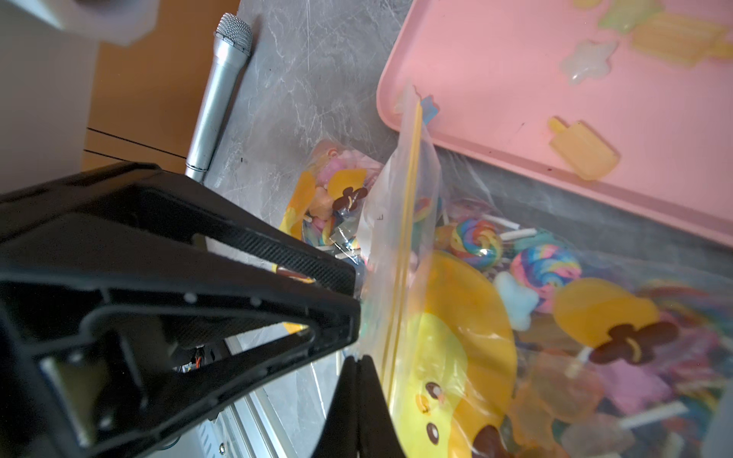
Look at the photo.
Relative to where the jaws point in the wrist view, the candies @ (475, 237) is 0.9 inches up.
The left/right displacement of the candies @ (475, 237) relative to the tool tip is 2.3 inches to the right.
The planar move that aligns the end effector with the silver microphone @ (220, 91) is 8.1 inches to the left and 3.2 inches up.
